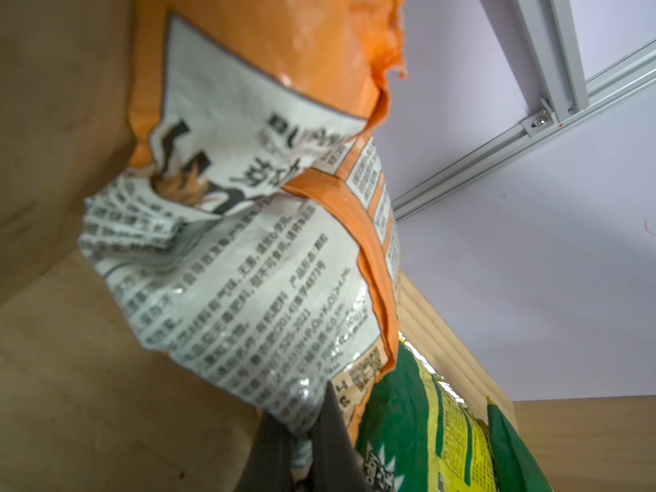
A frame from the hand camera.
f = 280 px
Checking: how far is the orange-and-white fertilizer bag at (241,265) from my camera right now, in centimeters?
About 5.9 cm
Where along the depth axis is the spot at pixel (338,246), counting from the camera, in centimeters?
About 7.6 cm
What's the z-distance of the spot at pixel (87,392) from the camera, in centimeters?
About 7.2 cm
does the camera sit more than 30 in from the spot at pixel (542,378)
No
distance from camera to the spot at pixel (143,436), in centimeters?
About 8.0 cm
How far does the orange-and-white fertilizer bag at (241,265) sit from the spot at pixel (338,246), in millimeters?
About 28 mm
